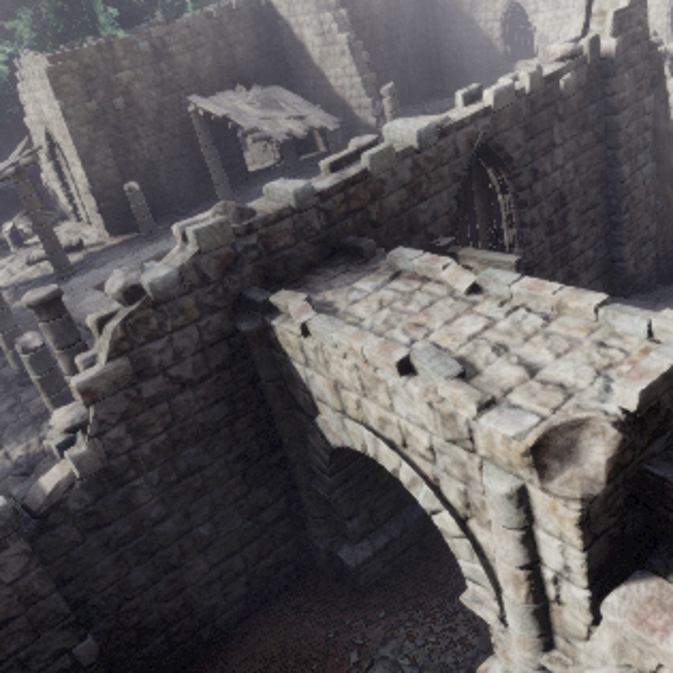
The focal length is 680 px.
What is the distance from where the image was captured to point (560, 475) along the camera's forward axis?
5.73m

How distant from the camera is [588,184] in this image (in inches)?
559

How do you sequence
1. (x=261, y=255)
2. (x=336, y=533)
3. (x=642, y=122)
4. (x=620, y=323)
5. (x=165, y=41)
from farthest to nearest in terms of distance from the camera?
(x=165, y=41)
(x=642, y=122)
(x=336, y=533)
(x=261, y=255)
(x=620, y=323)

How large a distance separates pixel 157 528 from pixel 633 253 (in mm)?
11780

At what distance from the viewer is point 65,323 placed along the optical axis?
1104cm

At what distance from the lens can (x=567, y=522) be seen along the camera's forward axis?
18.7ft

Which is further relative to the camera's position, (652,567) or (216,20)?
(216,20)

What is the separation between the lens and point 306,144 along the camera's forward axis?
107 feet

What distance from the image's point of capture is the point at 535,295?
7.43 metres

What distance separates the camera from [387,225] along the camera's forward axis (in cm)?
1093

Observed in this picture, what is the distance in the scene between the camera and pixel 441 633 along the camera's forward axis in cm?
981

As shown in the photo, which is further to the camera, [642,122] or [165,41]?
[165,41]

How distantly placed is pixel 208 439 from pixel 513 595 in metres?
4.86

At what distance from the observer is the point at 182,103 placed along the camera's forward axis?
28815mm

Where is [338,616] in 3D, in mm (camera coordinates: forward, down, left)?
(10580, 4390, -54)

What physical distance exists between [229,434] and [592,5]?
1149 cm

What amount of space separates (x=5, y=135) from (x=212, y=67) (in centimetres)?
2264

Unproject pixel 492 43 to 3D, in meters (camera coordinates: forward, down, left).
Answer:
(33.64, -14.27, -7.70)

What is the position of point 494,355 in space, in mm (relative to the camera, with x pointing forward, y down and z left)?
(6872, 203, -1614)

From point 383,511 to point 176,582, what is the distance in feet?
10.8

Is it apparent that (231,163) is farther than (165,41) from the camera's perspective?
Yes

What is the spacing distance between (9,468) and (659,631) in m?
13.0

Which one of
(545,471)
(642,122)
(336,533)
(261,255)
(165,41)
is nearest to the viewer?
(545,471)
